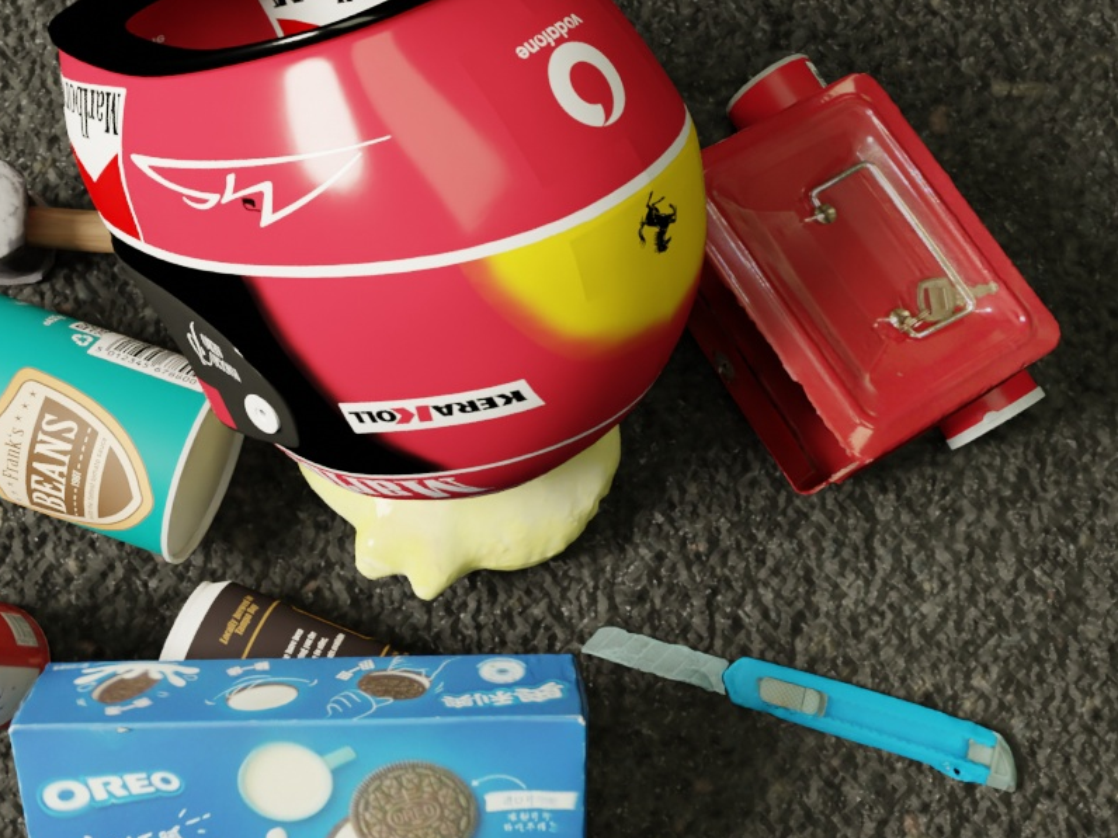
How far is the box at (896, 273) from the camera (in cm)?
61.7
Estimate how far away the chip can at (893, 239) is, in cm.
66.9
